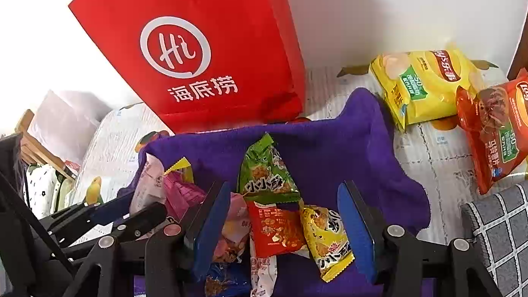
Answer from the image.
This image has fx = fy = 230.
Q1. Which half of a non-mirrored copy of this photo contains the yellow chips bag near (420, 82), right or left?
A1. Right.

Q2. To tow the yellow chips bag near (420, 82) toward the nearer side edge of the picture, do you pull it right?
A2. Yes.

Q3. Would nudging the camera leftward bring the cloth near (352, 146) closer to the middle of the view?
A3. No.

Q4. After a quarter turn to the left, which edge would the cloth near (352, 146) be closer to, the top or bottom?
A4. Top.

